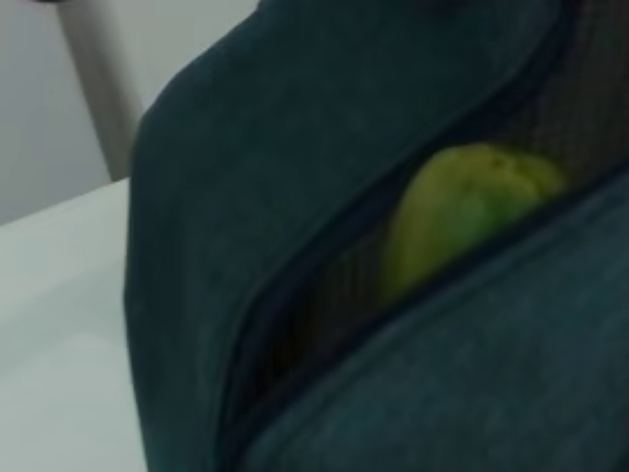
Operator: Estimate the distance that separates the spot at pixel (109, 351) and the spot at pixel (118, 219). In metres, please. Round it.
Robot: 0.16 m
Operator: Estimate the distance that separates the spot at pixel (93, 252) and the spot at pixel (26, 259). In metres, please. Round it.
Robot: 0.04 m
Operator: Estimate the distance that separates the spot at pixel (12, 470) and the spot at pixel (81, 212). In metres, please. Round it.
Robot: 0.27 m
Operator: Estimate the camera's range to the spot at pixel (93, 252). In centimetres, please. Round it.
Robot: 73 cm
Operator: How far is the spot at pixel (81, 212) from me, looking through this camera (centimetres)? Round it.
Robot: 79 cm
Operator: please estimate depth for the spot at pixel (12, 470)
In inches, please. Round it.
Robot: 21 in
